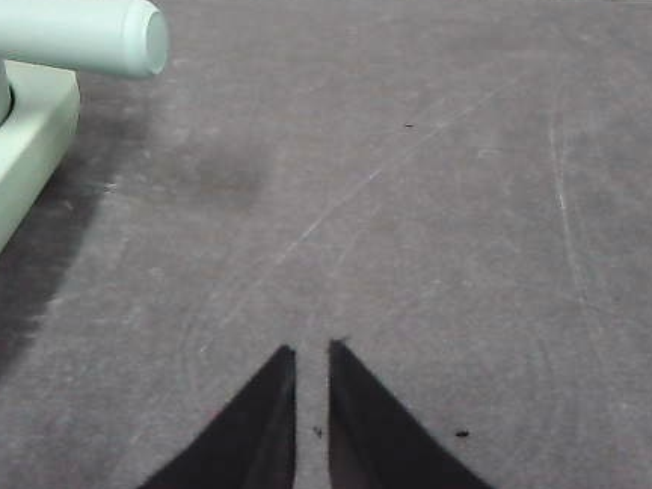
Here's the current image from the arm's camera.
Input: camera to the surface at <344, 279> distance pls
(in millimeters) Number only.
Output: 321
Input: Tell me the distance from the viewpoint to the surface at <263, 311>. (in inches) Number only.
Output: 11.8
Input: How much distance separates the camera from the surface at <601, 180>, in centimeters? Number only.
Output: 40.4
